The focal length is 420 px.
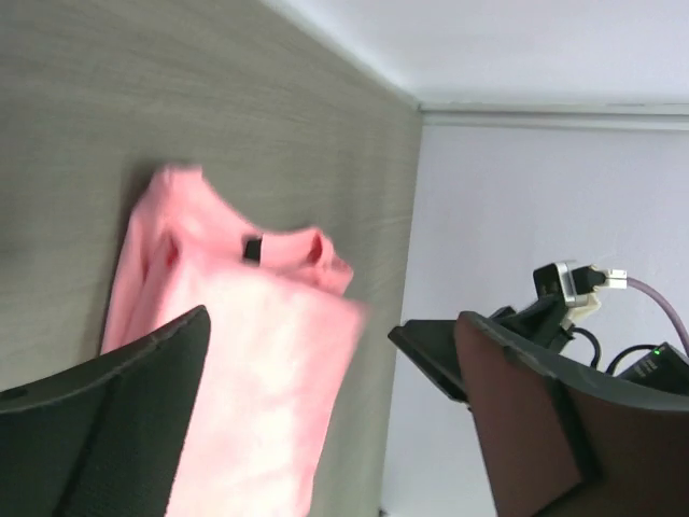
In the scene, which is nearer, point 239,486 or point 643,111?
point 239,486

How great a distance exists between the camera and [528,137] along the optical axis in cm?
59.2

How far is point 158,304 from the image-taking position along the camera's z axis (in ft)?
0.584

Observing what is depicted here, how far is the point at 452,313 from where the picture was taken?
2.204ft

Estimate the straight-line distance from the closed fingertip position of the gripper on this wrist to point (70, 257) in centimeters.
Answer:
10.6

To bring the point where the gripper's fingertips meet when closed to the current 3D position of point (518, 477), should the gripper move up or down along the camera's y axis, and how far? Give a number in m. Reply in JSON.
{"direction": "down", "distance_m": 0.033}

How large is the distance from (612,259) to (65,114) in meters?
0.631

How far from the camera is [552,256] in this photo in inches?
23.67

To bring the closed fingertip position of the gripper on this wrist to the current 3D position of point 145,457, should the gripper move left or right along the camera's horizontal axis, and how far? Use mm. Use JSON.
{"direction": "left", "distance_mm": 43}

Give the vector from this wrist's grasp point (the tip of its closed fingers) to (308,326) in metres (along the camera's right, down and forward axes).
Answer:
(-0.023, 0.029, 0.153)

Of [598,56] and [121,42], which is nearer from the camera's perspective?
[121,42]

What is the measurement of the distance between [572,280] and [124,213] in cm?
33.3

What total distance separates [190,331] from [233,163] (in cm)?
14.2

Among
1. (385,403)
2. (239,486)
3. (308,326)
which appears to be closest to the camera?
(239,486)

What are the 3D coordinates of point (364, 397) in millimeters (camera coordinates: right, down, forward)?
(24, 176, 544)

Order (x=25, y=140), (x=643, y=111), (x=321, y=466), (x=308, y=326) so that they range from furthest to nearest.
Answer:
(x=643, y=111)
(x=321, y=466)
(x=308, y=326)
(x=25, y=140)

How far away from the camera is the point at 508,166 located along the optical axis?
608 millimetres

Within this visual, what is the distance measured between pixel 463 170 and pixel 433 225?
0.094 meters

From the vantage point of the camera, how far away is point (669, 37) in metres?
0.310

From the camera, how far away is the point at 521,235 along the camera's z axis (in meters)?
0.615

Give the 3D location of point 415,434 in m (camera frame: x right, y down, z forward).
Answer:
(0.120, 0.300, 0.726)

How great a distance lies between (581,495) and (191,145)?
208 millimetres

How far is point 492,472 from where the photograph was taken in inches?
4.52

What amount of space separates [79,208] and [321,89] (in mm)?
215

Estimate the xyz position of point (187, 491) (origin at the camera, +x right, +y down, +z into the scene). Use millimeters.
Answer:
(-81, 118, 214)

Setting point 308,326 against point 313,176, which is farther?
point 313,176

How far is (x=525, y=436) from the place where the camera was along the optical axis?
0.095 meters
